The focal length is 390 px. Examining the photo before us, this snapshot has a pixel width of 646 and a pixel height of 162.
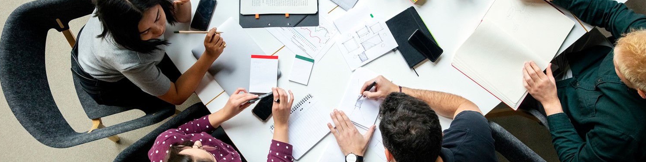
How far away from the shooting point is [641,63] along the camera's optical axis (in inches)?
50.2

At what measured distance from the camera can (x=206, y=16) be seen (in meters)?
1.58

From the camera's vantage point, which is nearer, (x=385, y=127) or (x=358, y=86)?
(x=385, y=127)

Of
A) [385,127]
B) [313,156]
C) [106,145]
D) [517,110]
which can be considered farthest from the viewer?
[106,145]

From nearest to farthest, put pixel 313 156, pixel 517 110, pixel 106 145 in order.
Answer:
pixel 313 156 → pixel 517 110 → pixel 106 145

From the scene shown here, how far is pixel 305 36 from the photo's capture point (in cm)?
159

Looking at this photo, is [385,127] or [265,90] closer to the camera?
[385,127]

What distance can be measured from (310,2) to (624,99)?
121 cm

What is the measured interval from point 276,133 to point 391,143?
477 mm

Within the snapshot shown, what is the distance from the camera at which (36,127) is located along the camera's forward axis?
4.52 feet

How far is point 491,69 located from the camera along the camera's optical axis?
155 centimetres

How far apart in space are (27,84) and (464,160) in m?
1.61

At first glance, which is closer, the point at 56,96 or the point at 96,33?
the point at 96,33

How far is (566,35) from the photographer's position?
1.56m

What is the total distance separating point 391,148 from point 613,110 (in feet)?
2.92

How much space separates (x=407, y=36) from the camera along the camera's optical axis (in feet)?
5.23

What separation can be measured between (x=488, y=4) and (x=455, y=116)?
499mm

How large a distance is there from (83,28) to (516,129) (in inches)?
92.0

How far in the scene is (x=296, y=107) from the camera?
5.03 ft

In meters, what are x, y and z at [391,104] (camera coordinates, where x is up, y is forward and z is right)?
(-0.08, 1.33, 0.23)

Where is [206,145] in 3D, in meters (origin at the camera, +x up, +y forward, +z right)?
(-0.25, 1.50, -0.45)

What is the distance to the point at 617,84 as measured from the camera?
145 centimetres

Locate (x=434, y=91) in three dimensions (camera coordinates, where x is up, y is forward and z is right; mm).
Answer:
(-43, 1553, 439)
